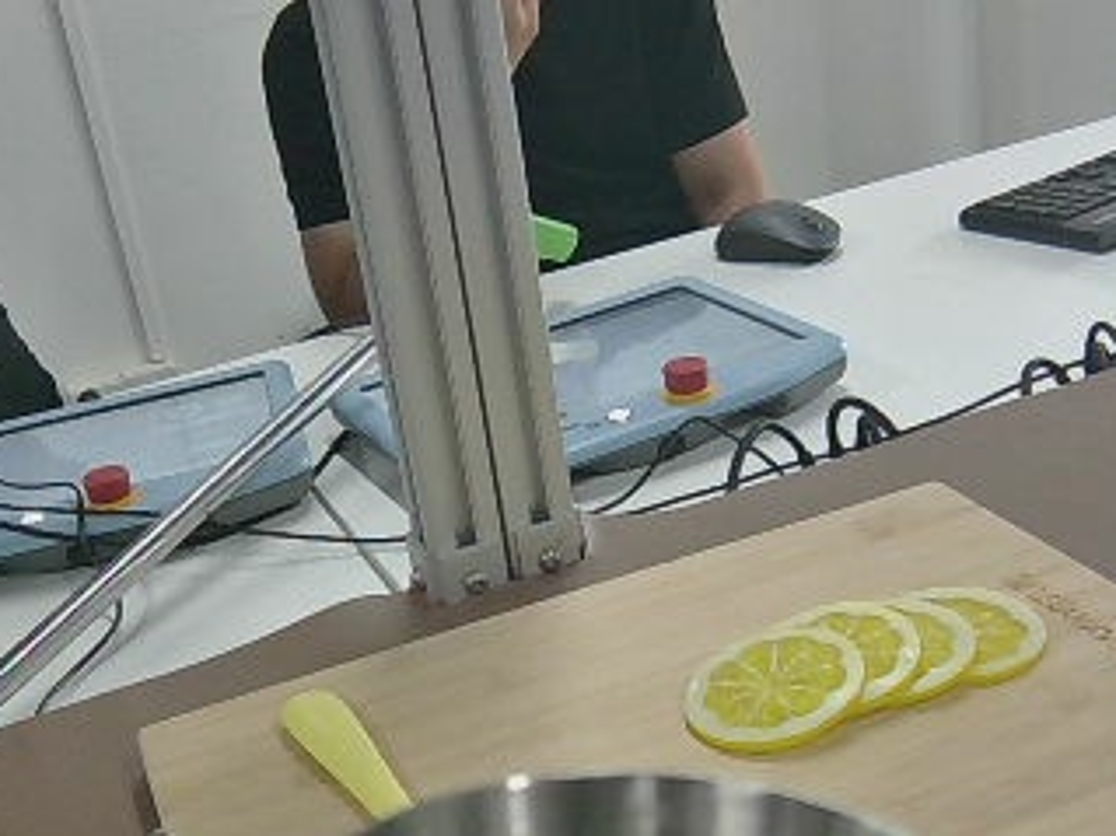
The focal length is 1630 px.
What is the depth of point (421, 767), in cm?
52.3
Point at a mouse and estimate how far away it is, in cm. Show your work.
Pixel: (781, 229)
Opposite edges: (718, 230), (837, 230)
Size in pixels = 837 - 718 = 119 px
Actual size ≈ 9.5 cm
Distance = focal length · actual size / size in pixels = 1630 · 9.5 / 119 = 130.1 cm
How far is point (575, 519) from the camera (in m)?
0.652
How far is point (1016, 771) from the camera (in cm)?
47.3
